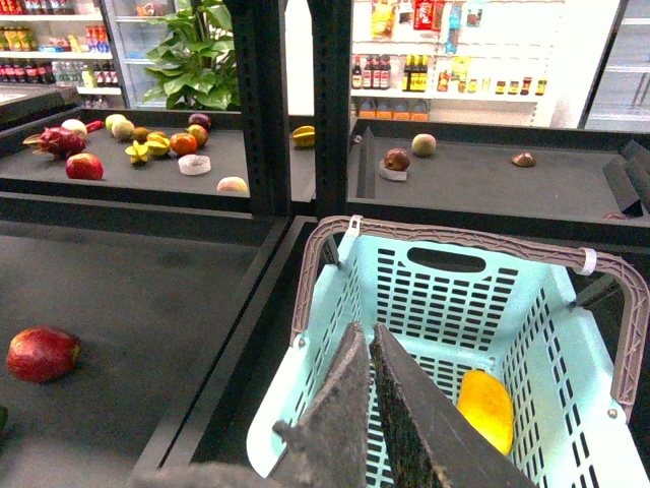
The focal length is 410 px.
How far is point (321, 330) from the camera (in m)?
0.443
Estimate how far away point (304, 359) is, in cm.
39.5
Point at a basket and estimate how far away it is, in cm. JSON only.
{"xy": [406, 306], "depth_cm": 62.5}
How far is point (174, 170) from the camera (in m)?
1.316
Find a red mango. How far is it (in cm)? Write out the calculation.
Location: (44, 352)
Edge pixels: (43, 326), (43, 382)
Size in pixels = 382 - 326 = 56 px
Physical size ≈ 8.0 cm
Depth = focal length × physical size / size in pixels = 410 × 8.0 / 56 = 58.6 cm
